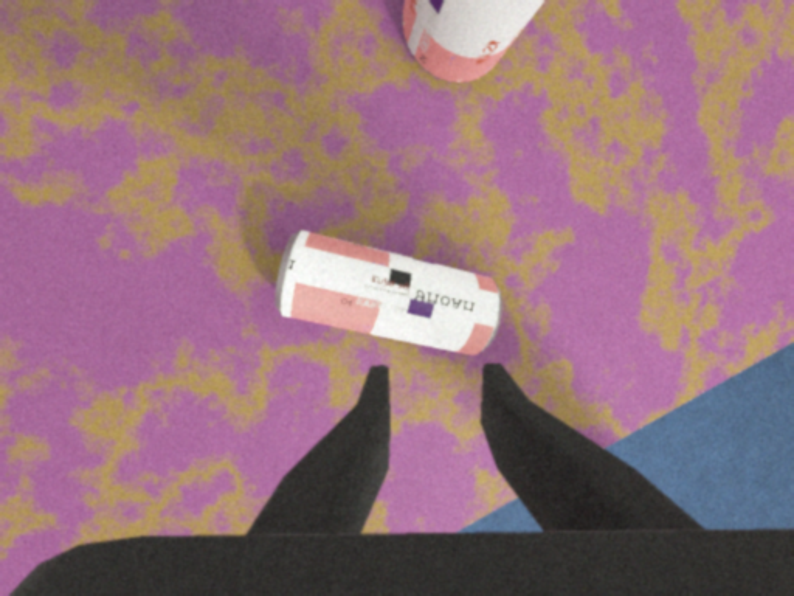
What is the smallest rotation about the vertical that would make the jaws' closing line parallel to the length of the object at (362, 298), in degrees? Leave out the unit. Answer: 15
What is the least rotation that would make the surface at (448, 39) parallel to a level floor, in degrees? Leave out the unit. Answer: 90
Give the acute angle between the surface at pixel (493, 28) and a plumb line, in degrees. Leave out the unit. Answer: 0
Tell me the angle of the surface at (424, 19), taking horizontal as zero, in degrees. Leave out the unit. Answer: 90
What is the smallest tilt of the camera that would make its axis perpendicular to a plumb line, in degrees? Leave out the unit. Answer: 79
